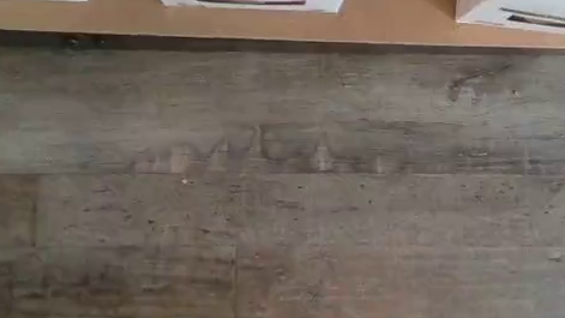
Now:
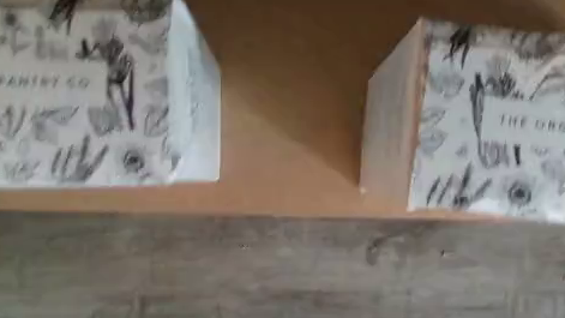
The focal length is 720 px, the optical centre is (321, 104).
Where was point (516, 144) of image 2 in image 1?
out of view
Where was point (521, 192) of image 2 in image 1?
out of view
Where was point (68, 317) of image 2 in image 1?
[202, 139]
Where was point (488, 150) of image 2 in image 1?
out of view
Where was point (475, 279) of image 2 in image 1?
[540, 113]
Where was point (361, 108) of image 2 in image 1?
out of view
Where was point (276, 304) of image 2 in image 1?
[373, 132]
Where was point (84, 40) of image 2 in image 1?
out of view
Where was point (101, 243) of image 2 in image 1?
[227, 79]
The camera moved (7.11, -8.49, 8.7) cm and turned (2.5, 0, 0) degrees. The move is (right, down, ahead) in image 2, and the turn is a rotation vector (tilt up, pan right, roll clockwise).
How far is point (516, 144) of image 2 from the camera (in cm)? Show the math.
Same point in image 1: out of view, so can't triangulate
Estimated depth ≈ 23.5 cm
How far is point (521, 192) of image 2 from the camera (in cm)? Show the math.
Same point in image 1: out of view, so can't triangulate
Estimated depth ≈ 23.5 cm
